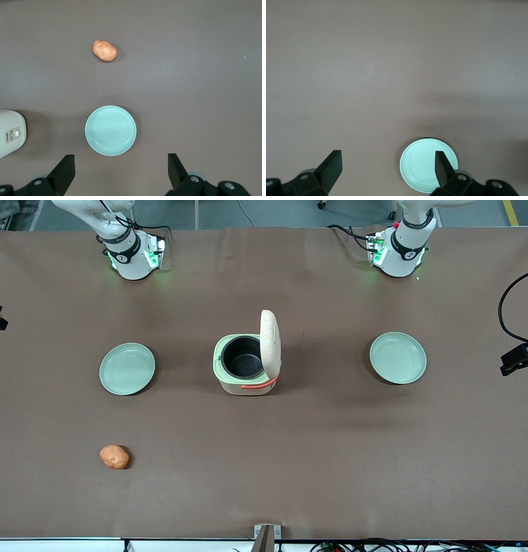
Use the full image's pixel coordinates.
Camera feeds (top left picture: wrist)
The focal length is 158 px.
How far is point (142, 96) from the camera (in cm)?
62.8
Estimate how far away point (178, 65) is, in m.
0.621
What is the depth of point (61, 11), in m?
0.612
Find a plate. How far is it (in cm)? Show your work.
Pixel: (110, 130)
Opposite edges: (85, 130), (136, 130)
Apparent size = 136 − 85 = 51 px
Physical size ≈ 20.0 cm
Distance = focal length × physical size / apparent size = 158 × 20.0 / 51 = 62.0 cm
